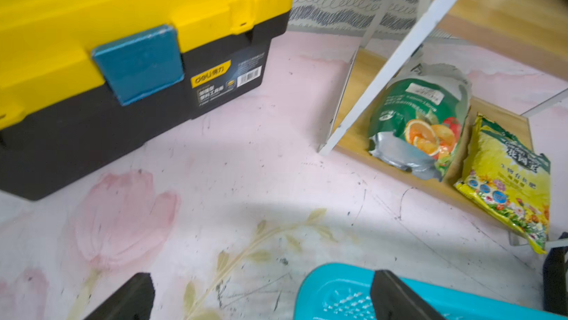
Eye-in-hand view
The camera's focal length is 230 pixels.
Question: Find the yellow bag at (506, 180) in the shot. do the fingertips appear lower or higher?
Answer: lower

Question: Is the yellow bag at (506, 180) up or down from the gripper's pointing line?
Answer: down

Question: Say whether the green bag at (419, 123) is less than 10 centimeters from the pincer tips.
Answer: no

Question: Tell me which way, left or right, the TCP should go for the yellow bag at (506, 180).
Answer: right

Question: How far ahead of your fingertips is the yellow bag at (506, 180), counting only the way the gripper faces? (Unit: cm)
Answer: 18.0 centimeters

